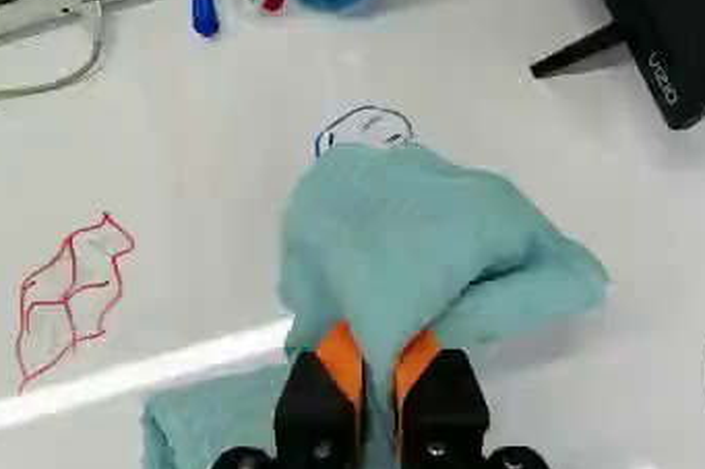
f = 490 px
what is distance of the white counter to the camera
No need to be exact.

33cm.

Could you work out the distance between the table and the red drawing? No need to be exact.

34cm.

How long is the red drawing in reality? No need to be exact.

10cm.

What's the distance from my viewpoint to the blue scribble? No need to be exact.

34cm.

